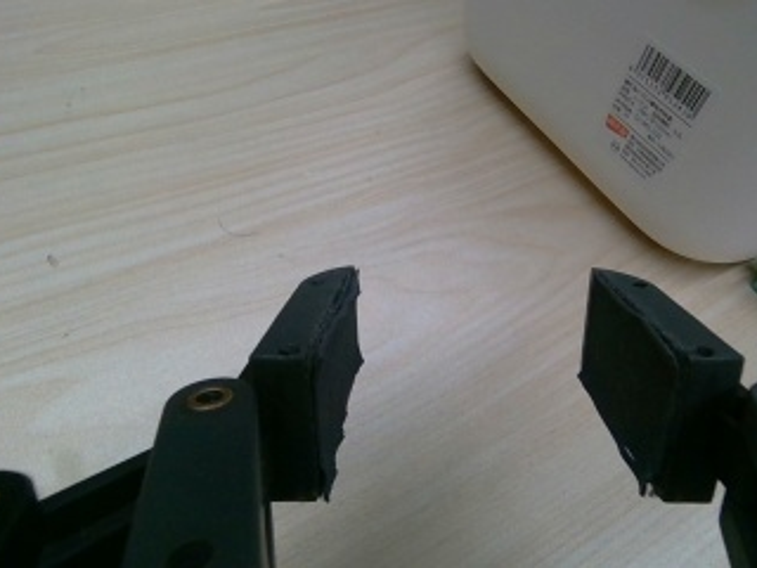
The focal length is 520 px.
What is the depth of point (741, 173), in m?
0.145
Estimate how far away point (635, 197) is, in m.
0.175
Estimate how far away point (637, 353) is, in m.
0.084
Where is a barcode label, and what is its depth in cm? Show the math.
Location: (680, 86)
Edges: (642, 55), (701, 106)
Apparent span = sqrt((701 - 642)**2 + (106 - 55)**2) = 78 px
True span ~ 2.3 cm
Distance = focal length * true span / apparent span = 520 * 2.3 / 78 = 15.3 cm
